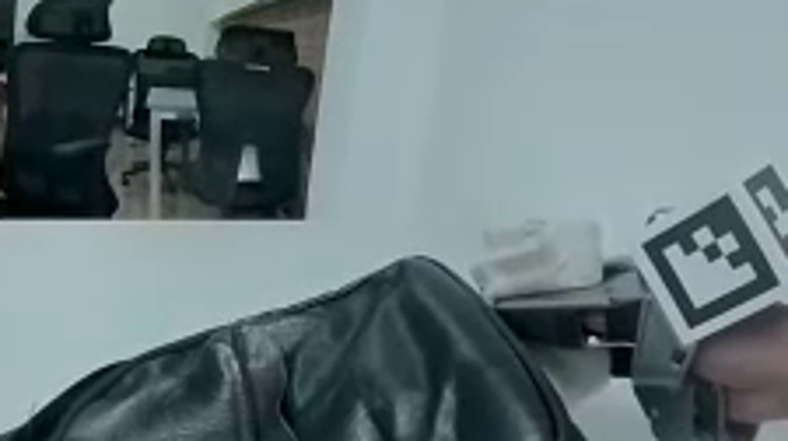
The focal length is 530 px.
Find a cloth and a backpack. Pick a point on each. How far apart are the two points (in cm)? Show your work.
Cloth: pixel (534, 253), depth ~ 33.6 cm
Backpack: pixel (250, 414), depth ~ 30.5 cm
Offset across the image ~ 20.1 cm
Depth offset = 33.6 - 30.5 = 3.1 cm
Total distance = sqrt(offset across the image**2 + depth offset**2) = sqrt(20.1**2 + 3.1**2) = 20.3 cm
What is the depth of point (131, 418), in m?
0.288
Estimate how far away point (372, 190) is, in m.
1.632
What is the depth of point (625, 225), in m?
0.941
